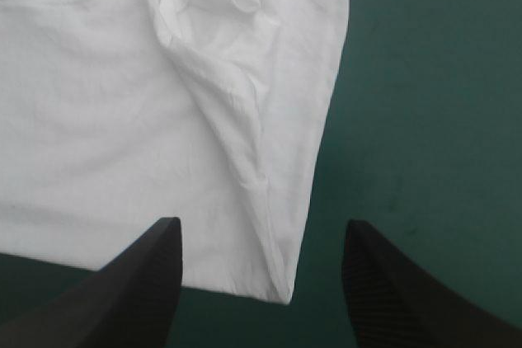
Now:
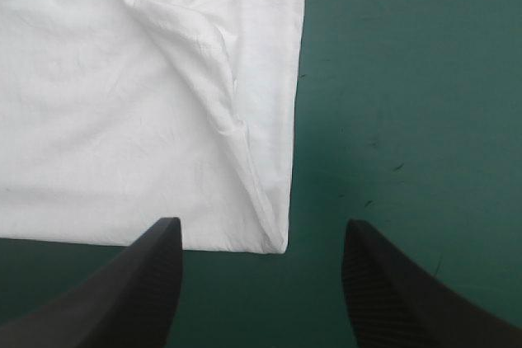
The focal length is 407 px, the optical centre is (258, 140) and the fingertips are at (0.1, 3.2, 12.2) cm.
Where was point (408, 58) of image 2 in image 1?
[435, 127]
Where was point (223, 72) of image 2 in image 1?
[254, 129]
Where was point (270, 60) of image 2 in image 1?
[298, 112]
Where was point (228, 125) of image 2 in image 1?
[251, 178]
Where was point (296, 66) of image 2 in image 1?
[323, 121]
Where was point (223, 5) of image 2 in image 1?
[260, 57]
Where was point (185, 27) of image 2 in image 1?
[221, 79]
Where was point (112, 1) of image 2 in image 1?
[144, 32]
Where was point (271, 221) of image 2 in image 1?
[280, 274]
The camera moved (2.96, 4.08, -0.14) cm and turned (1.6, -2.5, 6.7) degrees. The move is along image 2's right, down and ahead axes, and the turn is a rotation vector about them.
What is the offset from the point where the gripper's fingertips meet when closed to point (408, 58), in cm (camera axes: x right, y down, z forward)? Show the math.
Match in image 1: (435, 127)
Lens distortion: small
Without the rotation = (435, 127) rotated by (-1.6, 2.5, -6.7) degrees = (454, 116)
Parallax in y = 116 − 58 = 58 px
Pixels from centre = 116 − 140 = -24 px
Depth = (focal length × move down − pixels from centre × move ahead) ÷ parallax = (407 × 4.08 − (-24) × (-0.14)) ÷ 58 = (1660.56 − 3.36) ÷ 58 = 1657.2 ÷ 58 = 28.6 cm
Right of the camera = (x − centre x) × depth ÷ focal length = (408 − 258) × 28.6 ÷ 407 = 10.5 cm
Down from the camera = (y − centre y) × depth ÷ focal length = (58 − 140) × 28.6 ÷ 407 = -5.8 cm
Offset = (right, down, depth) − fingertips = (10.5, -5.8, 28.6) − (0.1, 3.2, 12.2) = (10.4, -9.0, 16.4) cm
Is that point where the fingertips would close? no
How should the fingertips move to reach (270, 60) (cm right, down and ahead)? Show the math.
Match in image 1: (298, 112)
Lens distortion: small
Without the rotation = (298, 112) rotated by (-1.6, 2.5, -6.7) degrees = (313, 118)
Parallax in y = 118 − 60 = 58 px
Pixels from centre = 118 − 140 = -22 px
Depth = (focal length × move down − pixels from centre × move ahead) ÷ parallax = (407 × 4.08 − (-22) × (-0.14)) ÷ 58 = (1660.56 − 3.08) ÷ 58 = 1657.48 ÷ 58 = 28.6 cm
Right of the camera = (x − centre x) × depth ÷ focal length = (270 − 258) × 28.6 ÷ 407 = 0.8 cm
Down from the camera = (y − centre y) × depth ÷ focal length = (60 − 140) × 28.6 ÷ 407 = -5.6 cm
Offset = (right, down, depth) − fingertips = (0.8, -5.6, 28.6) − (0.1, 3.2, 12.2) = (0.7, -8.8, 16.4) cm
Is that point where the fingertips would close? no
